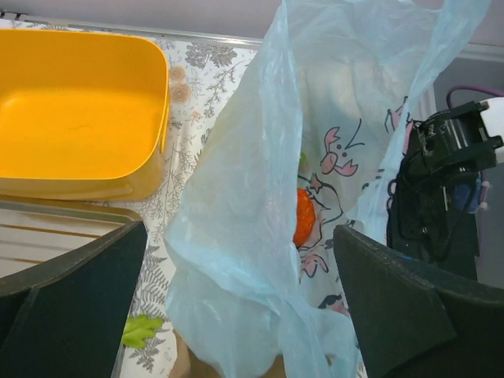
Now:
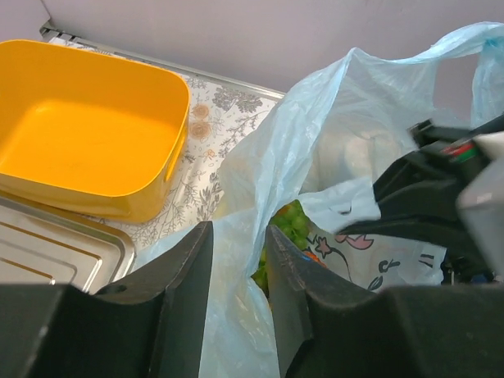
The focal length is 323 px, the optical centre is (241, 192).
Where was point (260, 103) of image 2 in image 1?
[234, 54]
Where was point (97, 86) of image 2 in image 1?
[64, 67]
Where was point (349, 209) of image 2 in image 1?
moved
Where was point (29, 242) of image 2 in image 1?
[39, 238]
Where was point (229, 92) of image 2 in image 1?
[201, 48]
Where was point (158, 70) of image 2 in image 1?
[126, 38]
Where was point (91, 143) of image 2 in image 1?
[73, 129]
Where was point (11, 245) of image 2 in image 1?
[22, 245]
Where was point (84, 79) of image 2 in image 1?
[48, 61]
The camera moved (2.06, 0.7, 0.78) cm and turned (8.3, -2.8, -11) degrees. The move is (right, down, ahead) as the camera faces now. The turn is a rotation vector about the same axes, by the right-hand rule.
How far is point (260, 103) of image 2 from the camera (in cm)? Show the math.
Same point in image 1: (234, 54)
Lens distortion: small
Without the rotation = (234, 54) rotated by (-8.3, 2.8, 11) degrees = (271, 109)
Parallax in x = 271 - 260 = 11 px
Pixels from centre = 271 - 241 = 30 px
Depth = (focal length * move right - pixels from centre * move ahead) / parallax = (323 * 2.06 - 30 * 0.78) / 11 = (665.38 - 23.4) / 11 = 641.98 / 11 = 58.4 cm
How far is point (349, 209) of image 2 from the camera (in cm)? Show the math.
Same point in image 1: it moved, so can't triangulate
Estimated depth ≈ 21.7 cm
